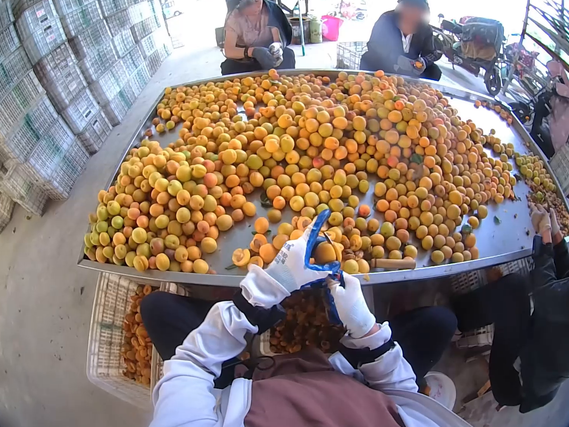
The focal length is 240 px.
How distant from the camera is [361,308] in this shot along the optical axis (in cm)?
37.7

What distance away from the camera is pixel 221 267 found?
1.927ft

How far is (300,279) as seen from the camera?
377 millimetres

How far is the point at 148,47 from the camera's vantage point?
1.901 meters

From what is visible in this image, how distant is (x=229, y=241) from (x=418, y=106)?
73.2 centimetres

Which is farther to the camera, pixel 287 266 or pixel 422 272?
pixel 422 272

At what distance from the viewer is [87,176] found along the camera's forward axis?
4.351 ft

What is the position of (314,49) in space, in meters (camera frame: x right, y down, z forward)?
(0.327, -1.745, 2.047)

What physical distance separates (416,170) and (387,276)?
14.16 inches

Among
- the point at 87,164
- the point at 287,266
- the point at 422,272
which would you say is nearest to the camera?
the point at 287,266

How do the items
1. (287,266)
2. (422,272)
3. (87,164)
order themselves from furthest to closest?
(87,164) → (422,272) → (287,266)

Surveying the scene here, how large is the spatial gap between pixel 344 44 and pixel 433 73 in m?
1.010

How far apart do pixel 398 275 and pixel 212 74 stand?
7.783 feet

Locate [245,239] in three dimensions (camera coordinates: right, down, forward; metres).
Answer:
(-0.104, 0.070, 0.629)

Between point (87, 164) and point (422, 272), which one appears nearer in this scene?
point (422, 272)

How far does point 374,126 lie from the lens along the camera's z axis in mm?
718

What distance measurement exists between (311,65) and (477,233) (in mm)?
2060

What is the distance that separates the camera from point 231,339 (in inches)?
13.92

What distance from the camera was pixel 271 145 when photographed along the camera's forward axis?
2.254 feet

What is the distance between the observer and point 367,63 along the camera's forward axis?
1152 millimetres

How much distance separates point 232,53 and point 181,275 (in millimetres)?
1191

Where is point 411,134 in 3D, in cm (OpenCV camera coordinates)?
(41.4, -25.6, 65.0)

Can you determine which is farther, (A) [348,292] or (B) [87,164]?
(B) [87,164]
